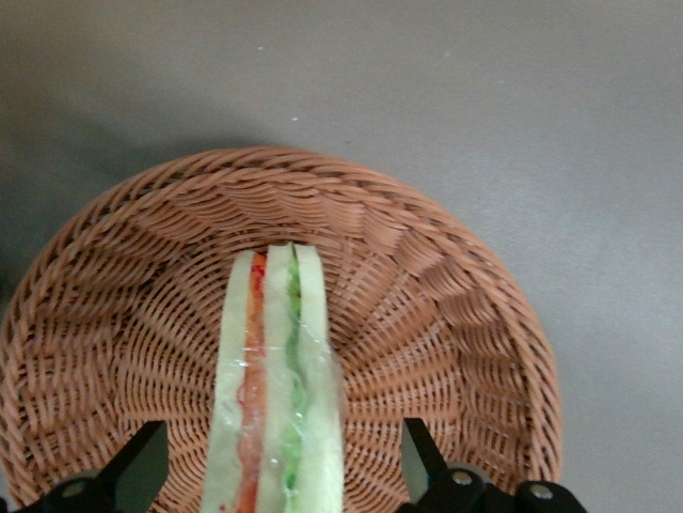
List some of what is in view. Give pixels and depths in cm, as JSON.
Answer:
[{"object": "sandwich", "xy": [281, 397], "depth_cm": 16.8}]

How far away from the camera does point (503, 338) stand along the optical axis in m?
0.202

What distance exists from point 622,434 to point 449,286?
6.26 inches

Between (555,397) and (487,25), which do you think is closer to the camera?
(555,397)

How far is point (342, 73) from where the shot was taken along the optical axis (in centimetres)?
23.1

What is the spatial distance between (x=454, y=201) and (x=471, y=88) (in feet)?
0.206

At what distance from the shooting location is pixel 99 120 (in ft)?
0.793

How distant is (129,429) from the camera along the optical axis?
0.261 meters

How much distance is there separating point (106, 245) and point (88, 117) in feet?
0.290

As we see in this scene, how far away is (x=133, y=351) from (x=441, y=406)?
0.189 meters

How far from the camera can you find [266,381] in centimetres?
17.2

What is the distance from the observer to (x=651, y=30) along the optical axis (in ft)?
0.721

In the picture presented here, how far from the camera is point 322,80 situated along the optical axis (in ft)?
0.762

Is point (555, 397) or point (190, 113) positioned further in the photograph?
point (190, 113)

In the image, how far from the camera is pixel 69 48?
23.6 cm

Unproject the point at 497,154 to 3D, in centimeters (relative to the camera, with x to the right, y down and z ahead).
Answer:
(8.7, -6.1, 23.4)

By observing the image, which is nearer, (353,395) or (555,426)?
(555,426)

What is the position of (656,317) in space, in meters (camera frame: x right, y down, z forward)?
(0.186, 0.033, 0.244)
